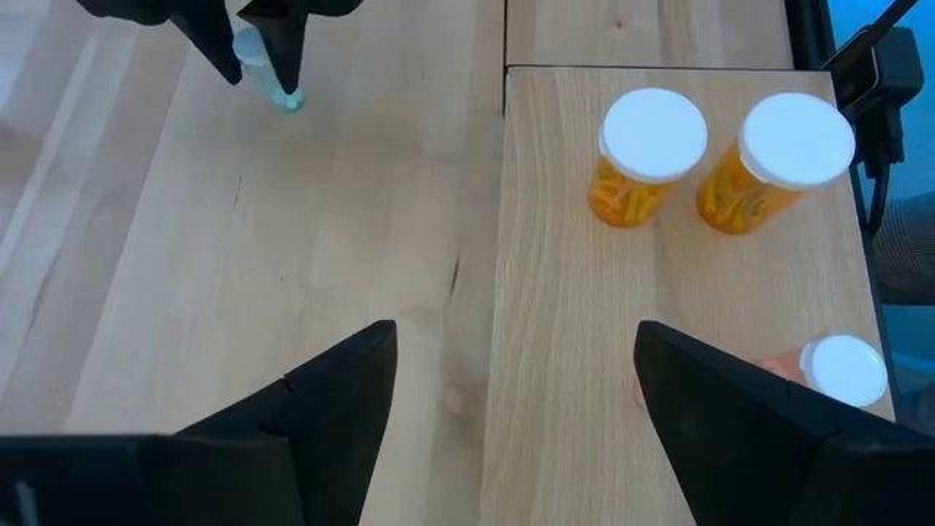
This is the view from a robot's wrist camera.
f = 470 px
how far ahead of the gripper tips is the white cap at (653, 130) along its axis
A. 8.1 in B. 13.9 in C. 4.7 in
C. 4.7 in

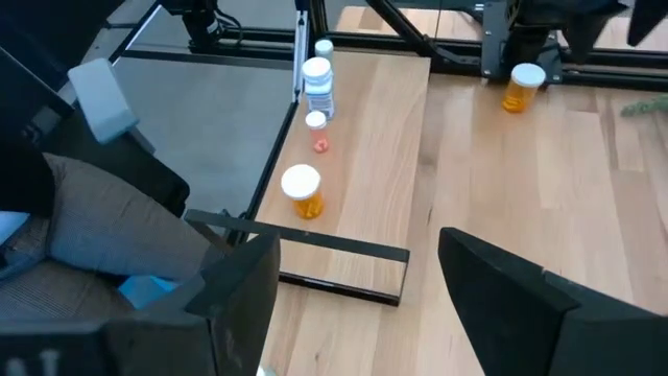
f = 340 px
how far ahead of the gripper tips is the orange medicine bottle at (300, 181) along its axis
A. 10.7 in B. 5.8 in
A. 10.7 in

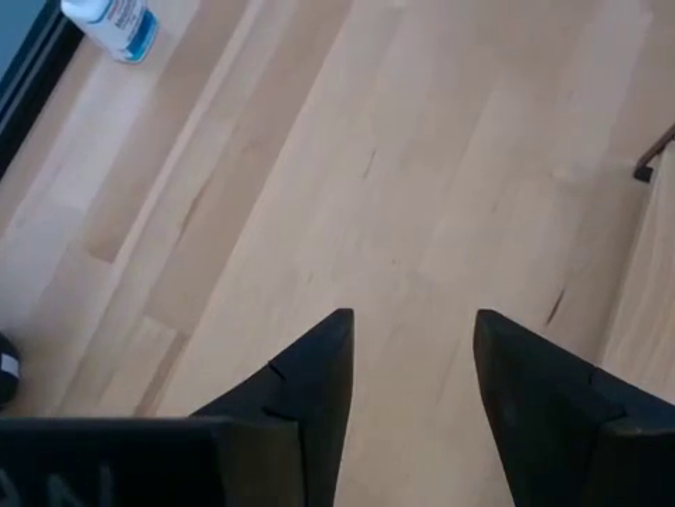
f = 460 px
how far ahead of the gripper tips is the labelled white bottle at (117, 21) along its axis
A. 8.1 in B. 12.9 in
B. 12.9 in

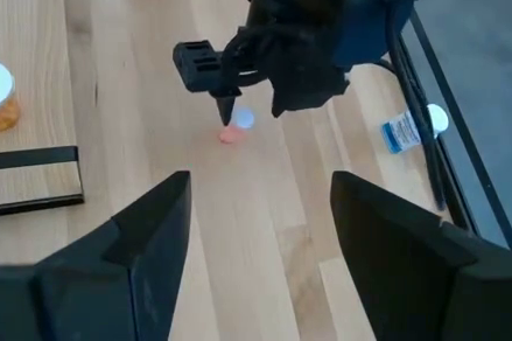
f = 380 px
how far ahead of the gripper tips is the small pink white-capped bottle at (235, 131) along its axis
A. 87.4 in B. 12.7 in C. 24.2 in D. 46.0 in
B. 12.7 in

